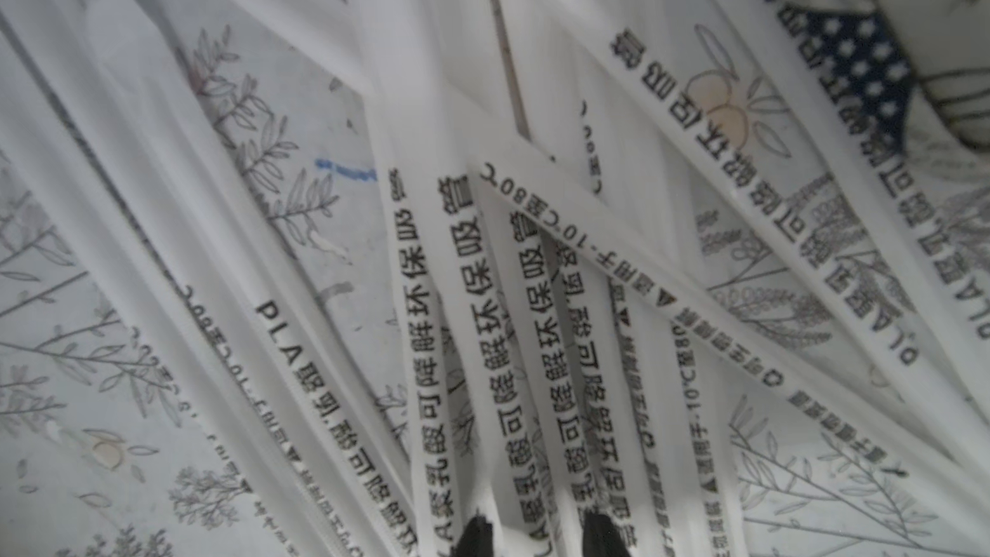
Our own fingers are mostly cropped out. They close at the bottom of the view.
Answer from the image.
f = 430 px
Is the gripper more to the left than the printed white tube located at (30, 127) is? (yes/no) No.
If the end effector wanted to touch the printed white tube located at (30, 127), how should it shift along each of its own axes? Left: 11.4 cm; up: 7.7 cm; forward: 3.7 cm.
